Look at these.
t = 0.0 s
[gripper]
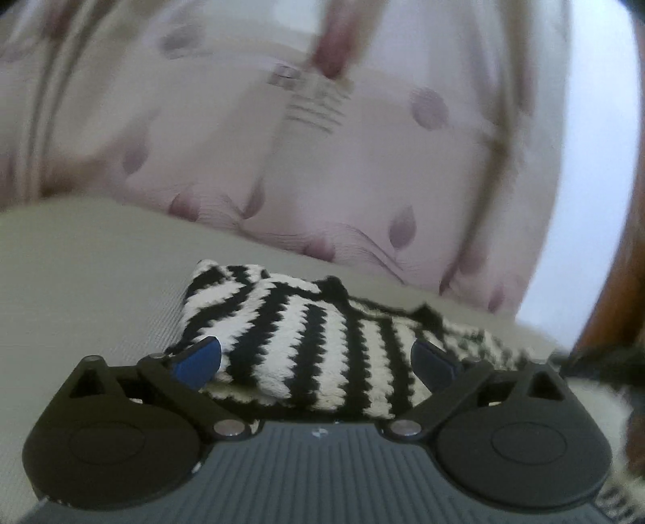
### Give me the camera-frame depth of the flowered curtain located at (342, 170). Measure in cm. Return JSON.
{"result_cm": 48.6}

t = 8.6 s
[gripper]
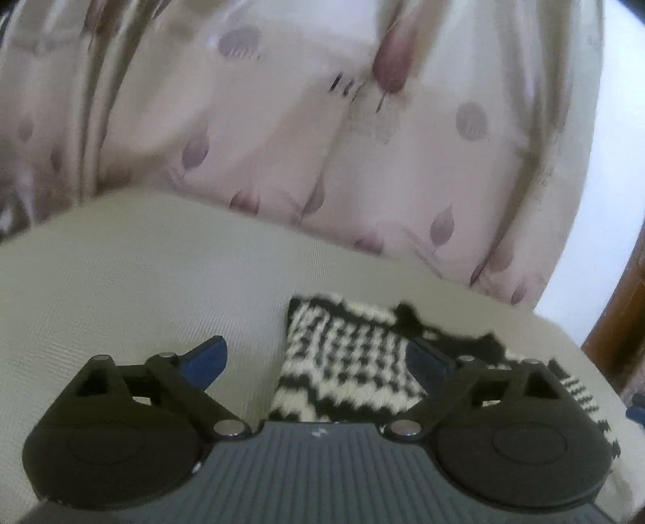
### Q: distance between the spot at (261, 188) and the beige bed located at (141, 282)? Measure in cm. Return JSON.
{"result_cm": 32.4}

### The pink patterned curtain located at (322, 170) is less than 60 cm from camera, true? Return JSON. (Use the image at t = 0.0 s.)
{"result": true}

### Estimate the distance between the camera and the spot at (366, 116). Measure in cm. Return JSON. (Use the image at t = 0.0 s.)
{"result_cm": 45.4}

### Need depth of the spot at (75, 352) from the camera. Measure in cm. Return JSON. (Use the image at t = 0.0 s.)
{"result_cm": 15.4}

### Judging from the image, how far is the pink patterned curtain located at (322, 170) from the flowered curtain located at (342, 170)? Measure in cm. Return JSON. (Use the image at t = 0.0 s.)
{"result_cm": 3.5}

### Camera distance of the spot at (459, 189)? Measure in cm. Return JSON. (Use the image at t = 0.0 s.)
{"result_cm": 51.6}

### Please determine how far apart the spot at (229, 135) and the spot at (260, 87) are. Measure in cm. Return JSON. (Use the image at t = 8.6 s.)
{"result_cm": 10.8}

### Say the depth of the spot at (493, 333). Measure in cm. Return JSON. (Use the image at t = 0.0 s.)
{"result_cm": 49.1}

